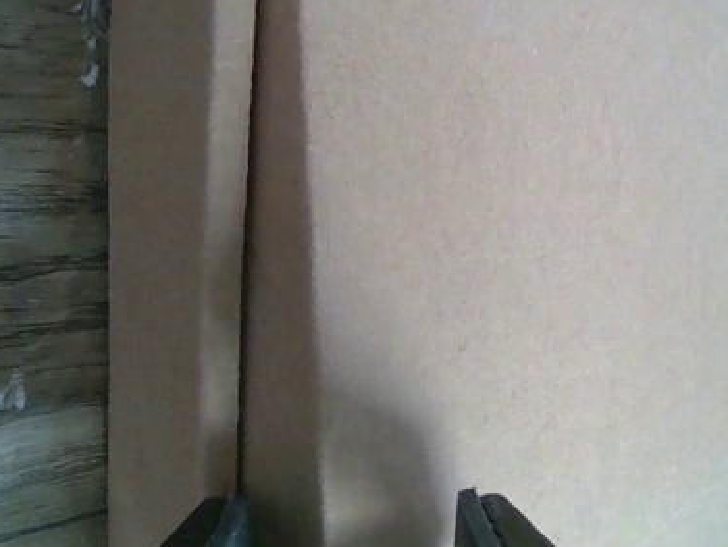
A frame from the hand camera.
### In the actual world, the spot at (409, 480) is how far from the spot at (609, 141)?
That's roughly 6.7 cm.

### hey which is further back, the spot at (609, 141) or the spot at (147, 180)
The spot at (609, 141), it's more distant.

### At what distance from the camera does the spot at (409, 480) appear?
Maybe 10.0 cm.

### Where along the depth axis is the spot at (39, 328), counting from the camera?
10.8 cm from the camera.

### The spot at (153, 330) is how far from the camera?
Approximately 10.1 cm.

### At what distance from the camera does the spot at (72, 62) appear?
That's 10.4 cm.

